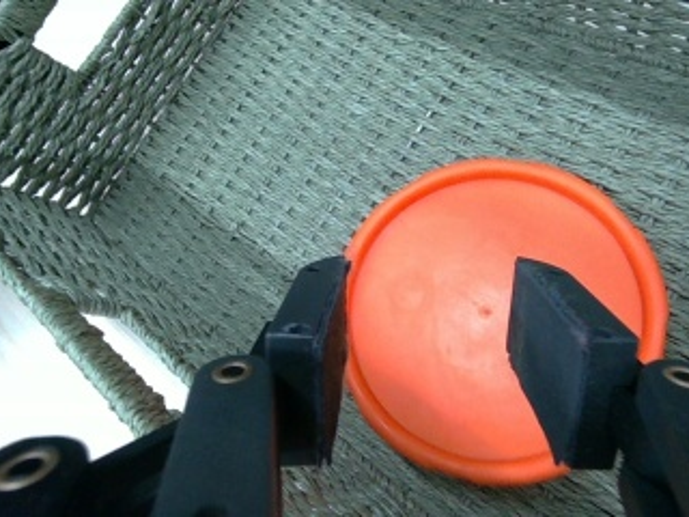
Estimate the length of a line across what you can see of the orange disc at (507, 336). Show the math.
Physical size ~ 14.9 cm
Edges: (507, 160), (507, 483)
Size in the image = 483 - 160 = 323 px
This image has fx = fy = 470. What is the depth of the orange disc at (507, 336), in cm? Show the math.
Distance = focal length * physical size / size in the image = 470 * 14.9 / 323 = 21.7 cm
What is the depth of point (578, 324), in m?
0.075
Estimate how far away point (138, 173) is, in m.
0.336
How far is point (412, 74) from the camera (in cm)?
28.5
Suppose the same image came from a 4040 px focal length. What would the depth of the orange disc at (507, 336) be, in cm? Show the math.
Distance = focal length * physical size / size in the image = 4040 * 14.9 / 323 = 186.4 cm
